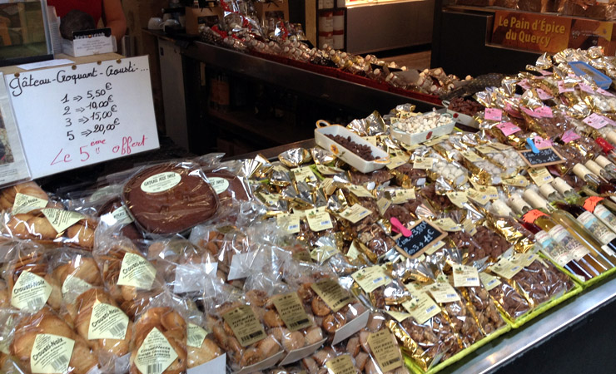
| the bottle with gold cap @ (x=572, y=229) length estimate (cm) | 29 |
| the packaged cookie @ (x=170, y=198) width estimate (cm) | 21 |
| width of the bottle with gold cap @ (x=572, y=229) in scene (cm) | 7 |
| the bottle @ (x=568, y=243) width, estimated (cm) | 6 |
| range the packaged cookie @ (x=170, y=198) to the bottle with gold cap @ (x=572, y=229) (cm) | 101 |
